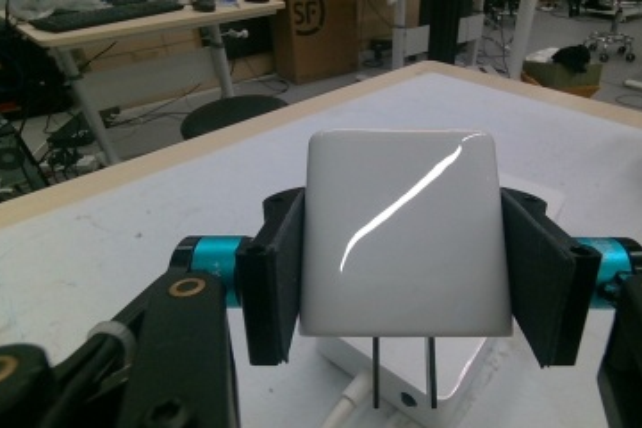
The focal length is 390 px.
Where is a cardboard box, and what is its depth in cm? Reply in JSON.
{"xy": [316, 22], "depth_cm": 251.3}
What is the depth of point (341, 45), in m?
2.72
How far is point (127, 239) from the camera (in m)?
0.32
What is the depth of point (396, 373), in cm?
18.9
